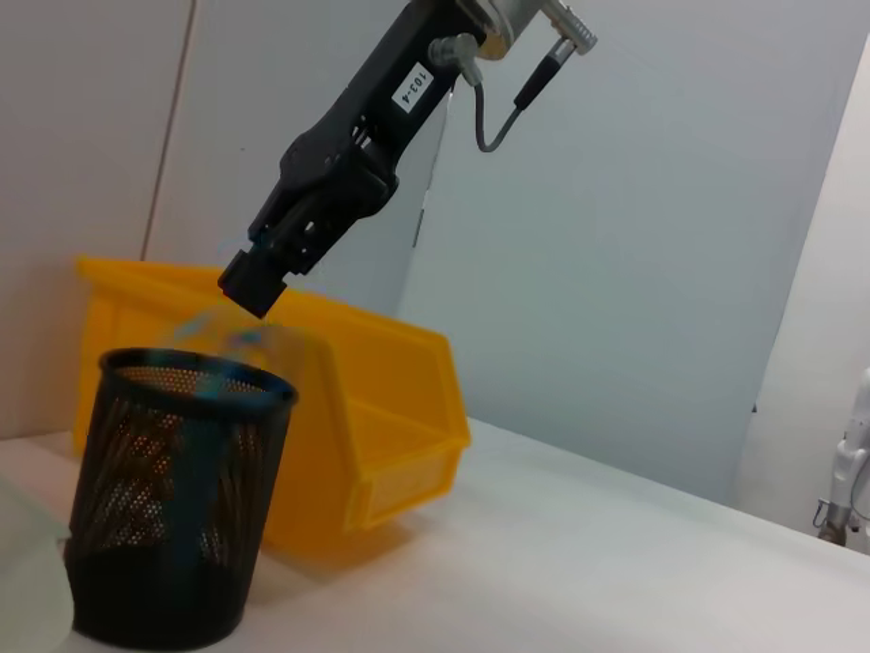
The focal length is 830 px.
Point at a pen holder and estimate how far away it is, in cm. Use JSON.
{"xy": [178, 517], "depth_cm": 32.7}
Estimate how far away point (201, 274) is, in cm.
57.7
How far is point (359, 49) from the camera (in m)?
0.731
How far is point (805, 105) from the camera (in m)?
0.843
